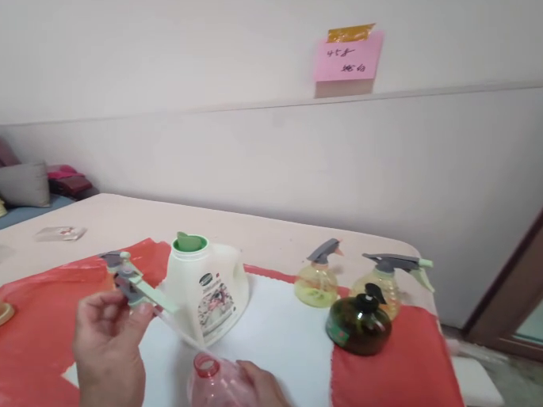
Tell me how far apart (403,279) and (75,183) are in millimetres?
1341

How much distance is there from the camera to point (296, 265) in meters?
0.703

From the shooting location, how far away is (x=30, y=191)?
870 millimetres

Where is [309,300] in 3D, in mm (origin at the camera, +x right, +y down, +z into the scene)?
(68, 263, 579)

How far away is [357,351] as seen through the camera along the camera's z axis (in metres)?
0.492

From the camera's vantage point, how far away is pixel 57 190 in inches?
41.35

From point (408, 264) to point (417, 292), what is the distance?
219 mm

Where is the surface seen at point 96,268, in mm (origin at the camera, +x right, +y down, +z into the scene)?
(-440, 229, 560)

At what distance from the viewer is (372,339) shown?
0.487 meters

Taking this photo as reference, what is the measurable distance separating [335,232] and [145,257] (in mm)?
563

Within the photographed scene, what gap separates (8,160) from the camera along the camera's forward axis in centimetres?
108.2

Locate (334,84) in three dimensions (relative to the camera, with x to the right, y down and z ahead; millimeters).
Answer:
(158, -421, 713)

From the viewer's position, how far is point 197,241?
36.3 centimetres

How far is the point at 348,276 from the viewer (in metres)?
0.701

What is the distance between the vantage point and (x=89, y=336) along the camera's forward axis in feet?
0.661
